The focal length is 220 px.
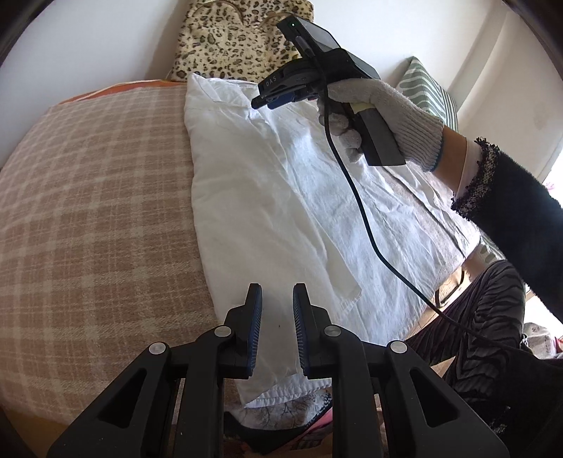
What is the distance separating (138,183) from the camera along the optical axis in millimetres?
181

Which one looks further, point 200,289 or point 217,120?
point 217,120

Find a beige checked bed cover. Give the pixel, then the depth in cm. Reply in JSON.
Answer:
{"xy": [92, 218], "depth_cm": 14.2}

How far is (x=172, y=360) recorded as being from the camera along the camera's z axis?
0.203ft

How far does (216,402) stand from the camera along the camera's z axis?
0.044m

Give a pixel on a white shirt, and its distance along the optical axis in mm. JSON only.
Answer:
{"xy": [282, 197], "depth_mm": 198}

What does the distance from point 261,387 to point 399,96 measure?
0.260 m

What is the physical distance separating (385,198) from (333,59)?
8.40 inches

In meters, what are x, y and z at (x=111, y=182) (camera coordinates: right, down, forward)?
(-0.171, -0.052, 0.171)

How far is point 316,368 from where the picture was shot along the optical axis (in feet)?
0.205

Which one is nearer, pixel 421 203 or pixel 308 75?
pixel 308 75

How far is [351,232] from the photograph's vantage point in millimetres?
222

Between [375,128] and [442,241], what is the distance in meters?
0.267

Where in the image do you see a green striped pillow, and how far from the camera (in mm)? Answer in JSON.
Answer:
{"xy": [429, 88], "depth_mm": 629}

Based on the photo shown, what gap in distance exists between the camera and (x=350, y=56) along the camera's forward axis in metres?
0.140

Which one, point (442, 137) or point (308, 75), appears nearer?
point (442, 137)

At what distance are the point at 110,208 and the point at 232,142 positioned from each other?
0.152m

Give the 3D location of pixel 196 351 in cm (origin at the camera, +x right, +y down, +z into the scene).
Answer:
(-2.8, 4.1, 6.4)

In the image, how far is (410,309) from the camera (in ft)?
0.624

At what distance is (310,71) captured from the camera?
0.553 feet
